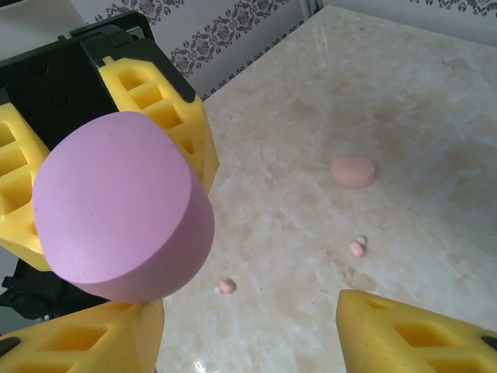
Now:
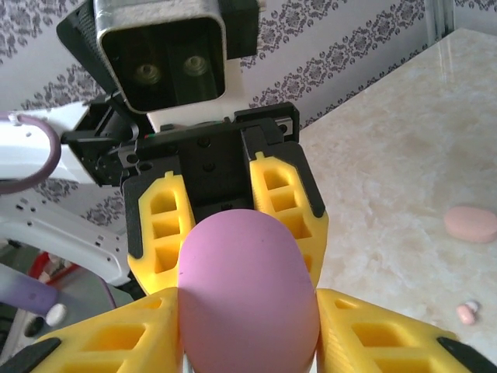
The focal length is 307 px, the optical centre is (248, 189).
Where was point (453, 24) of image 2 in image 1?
[322, 1]
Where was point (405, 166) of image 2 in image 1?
[295, 129]
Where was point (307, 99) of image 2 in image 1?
[198, 76]
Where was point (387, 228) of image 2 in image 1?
[286, 188]
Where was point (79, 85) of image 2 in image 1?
out of view
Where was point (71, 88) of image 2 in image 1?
out of view
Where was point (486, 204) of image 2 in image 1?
[363, 153]
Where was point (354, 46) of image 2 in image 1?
[238, 20]
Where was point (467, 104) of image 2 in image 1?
[340, 70]
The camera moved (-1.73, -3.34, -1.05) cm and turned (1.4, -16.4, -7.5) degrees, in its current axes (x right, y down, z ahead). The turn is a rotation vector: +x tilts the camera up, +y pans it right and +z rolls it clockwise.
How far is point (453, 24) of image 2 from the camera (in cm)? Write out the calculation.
Same point in image 1: (322, 1)
Lens distortion: small
With the camera's turn undone = (322, 1) rotated by (-1.4, 16.4, 7.5) degrees = (451, 6)
Shift in y = 6 - 24 = -18 px
Pixels from centre = 6 - 189 = -183 px
Depth = (focal length * move down - pixels from centre * move ahead) / shift = (307 * (-3.34) - (-183) * (-1.05)) / (-18) = (-1025.38 - 192.15) / (-18) = -1217.53 / (-18) = 67.6 cm
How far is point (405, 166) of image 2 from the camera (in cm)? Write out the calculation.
Same point in image 1: (295, 129)
Lens distortion: small
With the camera's turn undone = (295, 129) rotated by (-1.4, 16.4, 7.5) degrees = (399, 145)
Shift in y = 145 - 166 = -21 px
Pixels from centre = 145 - 189 = -44 px
Depth = (focal length * move down - pixels from centre * move ahead) / shift = (307 * (-3.34) - (-44) * (-1.05)) / (-21) = (-1025.38 - 46.2) / (-21) = -1071.58 / (-21) = 51.0 cm
